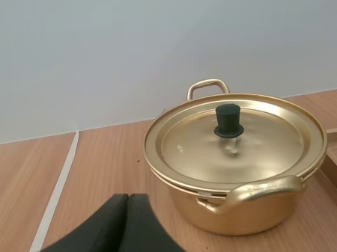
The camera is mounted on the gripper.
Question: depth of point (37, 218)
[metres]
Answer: ~0.329 metres

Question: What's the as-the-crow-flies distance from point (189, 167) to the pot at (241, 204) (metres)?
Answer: ~0.071 metres

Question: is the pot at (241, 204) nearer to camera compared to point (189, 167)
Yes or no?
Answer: yes

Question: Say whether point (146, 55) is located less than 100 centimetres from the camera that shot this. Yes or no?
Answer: yes

